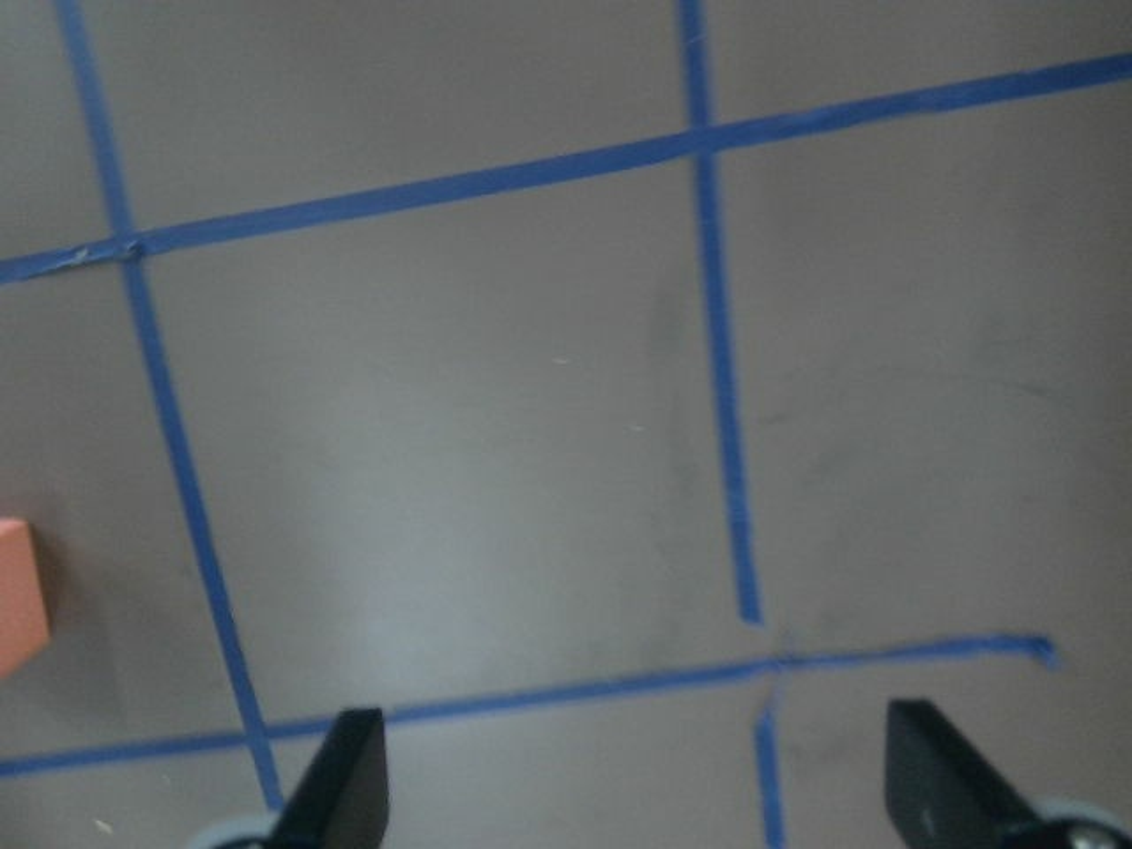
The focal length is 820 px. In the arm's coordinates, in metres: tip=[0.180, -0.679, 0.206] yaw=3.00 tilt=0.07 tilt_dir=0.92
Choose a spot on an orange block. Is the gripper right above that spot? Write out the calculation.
Orange block: at (25, 635)
Where the gripper would land: (617, 478)
Gap right in the image: about -0.271 m
Gap up in the image: about -0.067 m
Image right, in the arm's axes = (cos(yaw), sin(yaw)) = (cos(3.00), sin(3.00)) = (-0.990, 0.141)
Image up, in the arm's axes = (-sin(yaw), cos(yaw)) = (-0.141, -0.990)
Move = gap right * image right + gap up * image up = -0.271 * (-0.990, 0.141) + (-0.067) * (-0.141, -0.990) = (0.278, 0.028) m
New position = tip + move = (0.180, -0.679) + (0.278, 0.028) = (0.458, -0.651) m
Length of the move = sqrt(0.278^2 + 0.028^2) = 0.279 m
Lined up (within 0.02 m)? 0.279 >= 0.02, so no
